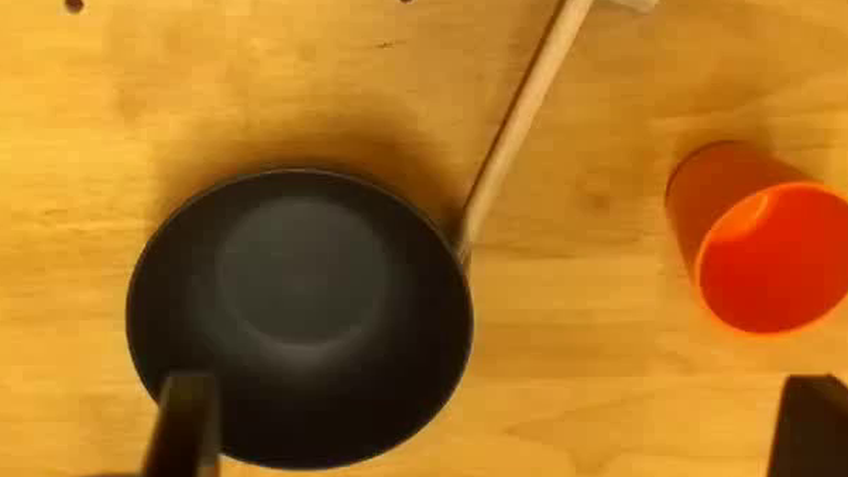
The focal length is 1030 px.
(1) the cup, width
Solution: Close to 9.5 cm.
